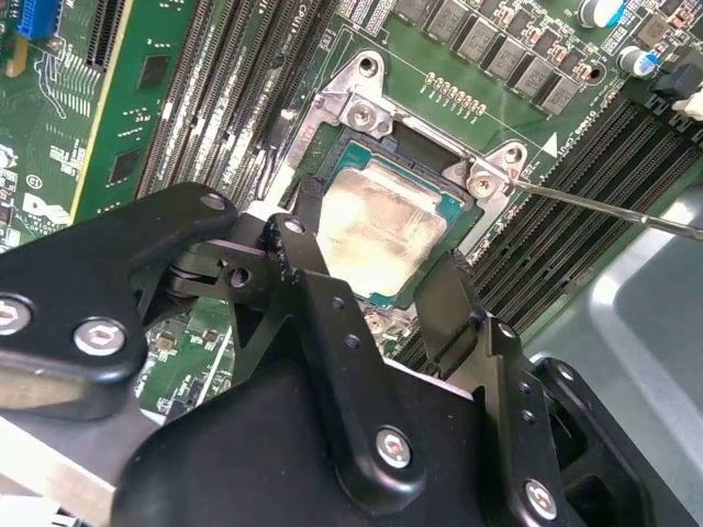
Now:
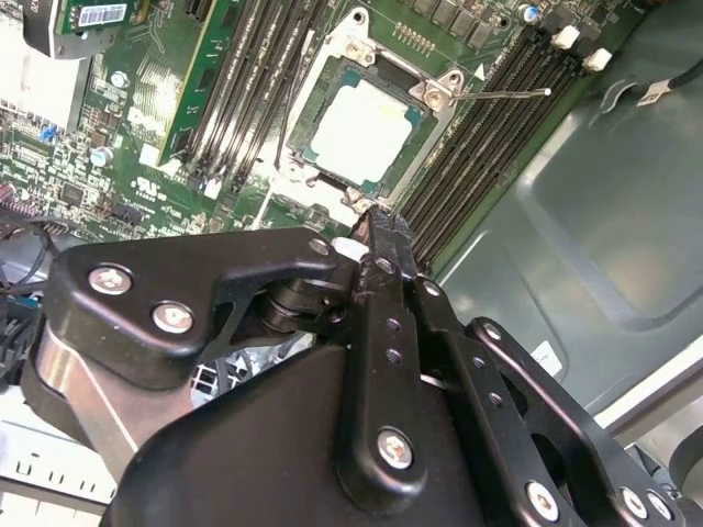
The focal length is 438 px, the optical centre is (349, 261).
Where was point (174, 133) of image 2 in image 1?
hidden
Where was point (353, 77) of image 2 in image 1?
[358, 155]
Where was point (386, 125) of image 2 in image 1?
[407, 223]
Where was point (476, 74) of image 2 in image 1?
[545, 147]
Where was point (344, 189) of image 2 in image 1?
hidden
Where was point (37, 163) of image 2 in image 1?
out of view
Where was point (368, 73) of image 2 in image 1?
[382, 148]
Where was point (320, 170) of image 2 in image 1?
hidden
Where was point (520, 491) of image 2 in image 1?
on the gripper
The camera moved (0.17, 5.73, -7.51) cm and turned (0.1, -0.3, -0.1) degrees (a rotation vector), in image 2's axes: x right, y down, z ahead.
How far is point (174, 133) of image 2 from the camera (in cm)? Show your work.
In image 1: hidden, so can't triangulate
Depth ≈ 20.4 cm
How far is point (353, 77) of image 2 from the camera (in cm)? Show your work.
In image 1: (358, 155)
Lens distortion: small
With the camera's turn undone = (358, 155) rotated by (-0.1, 0.3, 0.1) degrees = (360, 156)
Parallax in y = 156 − 77 = 79 px
Pixels from centre = 156 − 261 = -105 px
Depth = (focal length × move down − pixels from centre × move ahead) ÷ parallax = (438 × 5.73 − (-105) × (-7.51)) ÷ 79 = (2509.74 − 788.55) ÷ 79 = 1721.19 ÷ 79 = 21.8 cm
